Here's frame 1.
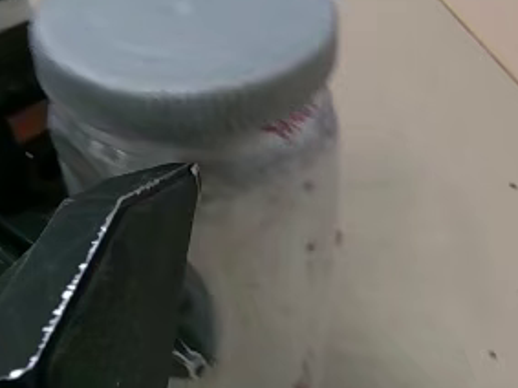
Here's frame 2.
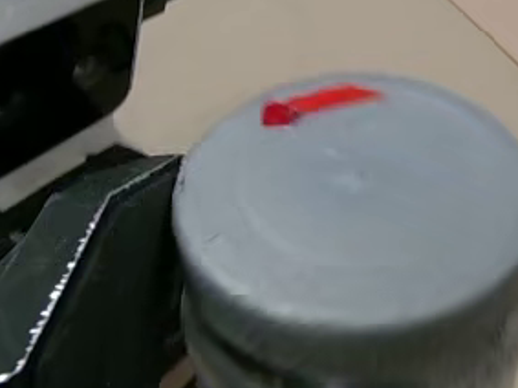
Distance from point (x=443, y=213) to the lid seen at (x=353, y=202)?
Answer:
0.4 inches.
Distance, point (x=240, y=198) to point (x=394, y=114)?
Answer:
1.1 inches.
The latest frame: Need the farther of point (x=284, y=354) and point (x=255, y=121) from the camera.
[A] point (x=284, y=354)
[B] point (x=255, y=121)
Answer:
B
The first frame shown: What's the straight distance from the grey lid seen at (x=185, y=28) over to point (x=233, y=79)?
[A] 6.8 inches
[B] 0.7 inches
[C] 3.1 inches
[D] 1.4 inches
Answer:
B
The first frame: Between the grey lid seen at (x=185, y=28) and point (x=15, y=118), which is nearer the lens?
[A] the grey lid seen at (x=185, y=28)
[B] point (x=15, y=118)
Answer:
A
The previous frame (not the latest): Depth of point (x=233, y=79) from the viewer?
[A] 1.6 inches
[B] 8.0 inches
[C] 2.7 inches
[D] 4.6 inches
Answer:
D
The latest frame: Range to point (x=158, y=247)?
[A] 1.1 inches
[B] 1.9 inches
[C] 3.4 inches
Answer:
C
